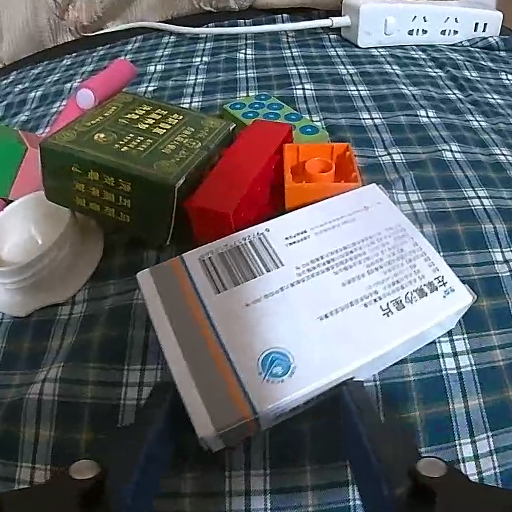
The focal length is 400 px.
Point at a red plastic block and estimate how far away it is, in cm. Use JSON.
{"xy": [242, 194], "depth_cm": 14.4}
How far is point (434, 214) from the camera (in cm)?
17.3
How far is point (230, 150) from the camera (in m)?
0.16
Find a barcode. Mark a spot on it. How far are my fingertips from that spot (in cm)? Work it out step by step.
Where the fingertips would meet: at (264, 398), depth ≈ 12.9 cm
Barcode: at (231, 266), depth ≈ 13.4 cm
Forward = object depth - fingertip depth = 13.4 - 12.9 = 0.5 cm
Right of the fingertips ≈ -1.1 cm
Down from the fingertips ≈ -4.4 cm
Distance = √(forward² + right² + down²) = √(0.5² + (-1.1)² + (-4.4)²) = 4.6 cm
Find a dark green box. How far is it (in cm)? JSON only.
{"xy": [130, 159], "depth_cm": 14.2}
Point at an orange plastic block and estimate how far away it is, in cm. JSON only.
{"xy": [317, 170], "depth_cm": 16.5}
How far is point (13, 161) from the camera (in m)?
0.17
